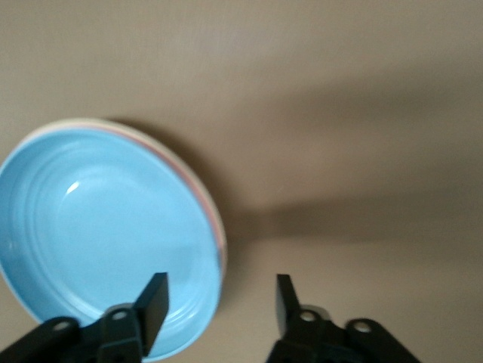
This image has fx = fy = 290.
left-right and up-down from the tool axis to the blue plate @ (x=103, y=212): 102 mm left, 28 mm up
